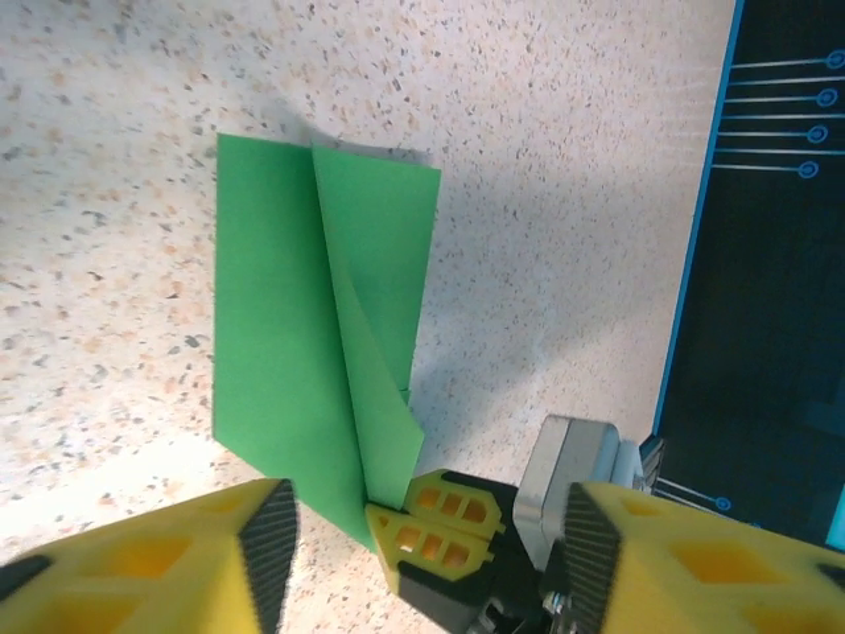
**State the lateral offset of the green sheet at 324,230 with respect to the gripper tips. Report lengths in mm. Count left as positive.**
39

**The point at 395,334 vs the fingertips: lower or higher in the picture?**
higher

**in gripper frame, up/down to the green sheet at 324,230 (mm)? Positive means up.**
16

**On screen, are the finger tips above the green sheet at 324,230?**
no

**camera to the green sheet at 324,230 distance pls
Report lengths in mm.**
187

